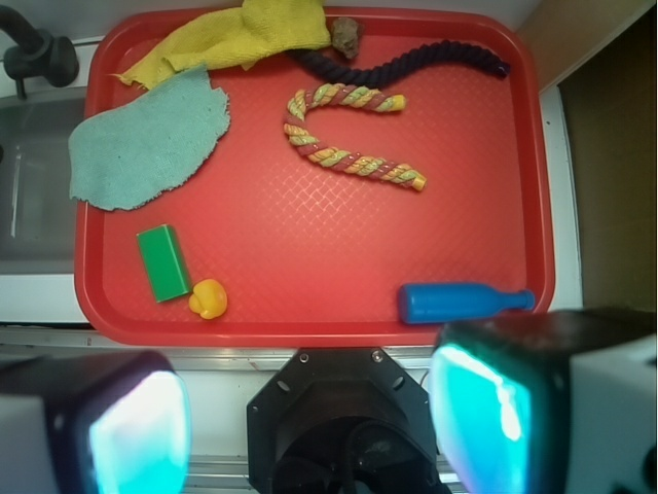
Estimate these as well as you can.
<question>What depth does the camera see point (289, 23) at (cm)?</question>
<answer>28.1cm</answer>
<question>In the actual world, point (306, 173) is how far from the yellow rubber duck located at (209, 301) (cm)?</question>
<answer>13.6cm</answer>
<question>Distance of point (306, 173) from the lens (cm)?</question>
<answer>29.7cm</answer>
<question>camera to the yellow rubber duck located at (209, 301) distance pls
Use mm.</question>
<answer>277mm</answer>
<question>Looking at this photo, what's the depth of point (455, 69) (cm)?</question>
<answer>30.5cm</answer>
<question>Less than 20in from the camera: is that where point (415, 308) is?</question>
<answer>yes</answer>
